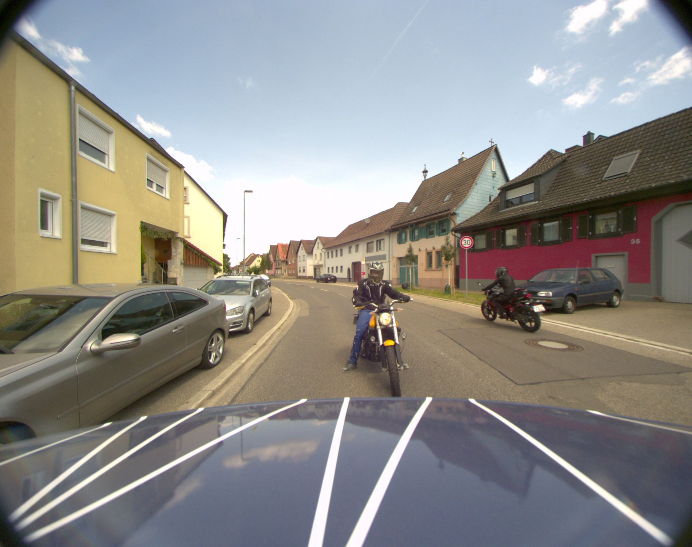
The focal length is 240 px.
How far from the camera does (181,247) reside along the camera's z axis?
40.0 feet

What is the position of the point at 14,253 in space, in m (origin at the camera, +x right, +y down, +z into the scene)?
(-7.52, -0.51, 5.49)

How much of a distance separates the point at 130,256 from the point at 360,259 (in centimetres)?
2665

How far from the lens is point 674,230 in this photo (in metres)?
9.13

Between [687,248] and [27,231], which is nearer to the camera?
[27,231]

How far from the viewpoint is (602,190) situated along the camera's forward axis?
10843 mm

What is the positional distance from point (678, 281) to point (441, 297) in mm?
8496

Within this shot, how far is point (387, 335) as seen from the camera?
10.1 feet

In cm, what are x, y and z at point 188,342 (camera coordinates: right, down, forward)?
(-217, 90, 331)

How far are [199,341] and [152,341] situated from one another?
0.85m

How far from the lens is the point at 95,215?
754cm

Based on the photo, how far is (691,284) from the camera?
880cm

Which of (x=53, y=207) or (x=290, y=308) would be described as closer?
(x=53, y=207)

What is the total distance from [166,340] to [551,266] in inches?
634

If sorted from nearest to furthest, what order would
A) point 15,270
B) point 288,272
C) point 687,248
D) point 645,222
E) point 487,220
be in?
point 15,270 < point 687,248 < point 645,222 < point 487,220 < point 288,272

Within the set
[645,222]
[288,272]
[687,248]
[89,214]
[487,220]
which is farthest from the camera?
[288,272]

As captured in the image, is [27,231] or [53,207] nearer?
[27,231]

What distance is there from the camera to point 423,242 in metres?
22.0

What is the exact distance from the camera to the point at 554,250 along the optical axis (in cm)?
1251

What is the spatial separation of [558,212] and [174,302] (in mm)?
15625

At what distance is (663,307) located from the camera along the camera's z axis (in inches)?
348

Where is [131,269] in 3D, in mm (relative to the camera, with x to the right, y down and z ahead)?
(-7926, -238, 8912)

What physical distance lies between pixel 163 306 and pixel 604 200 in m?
15.3
